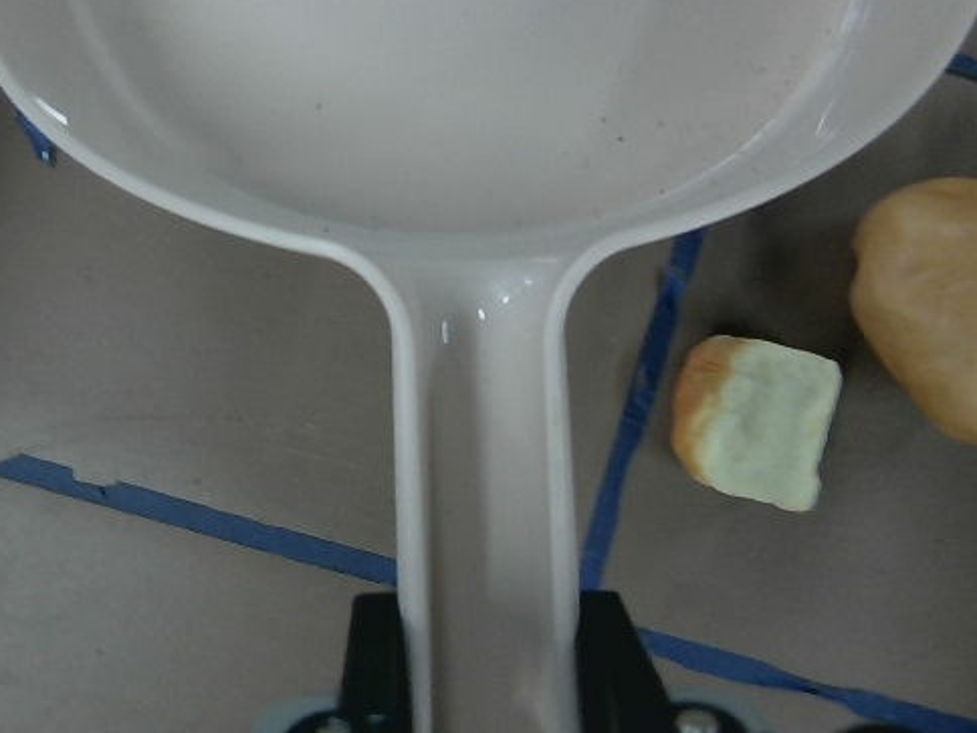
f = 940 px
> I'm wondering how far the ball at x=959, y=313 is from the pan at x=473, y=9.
0.216 m
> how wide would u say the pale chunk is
0.057 m
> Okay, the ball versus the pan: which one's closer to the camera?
The pan
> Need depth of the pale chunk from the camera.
0.354 m
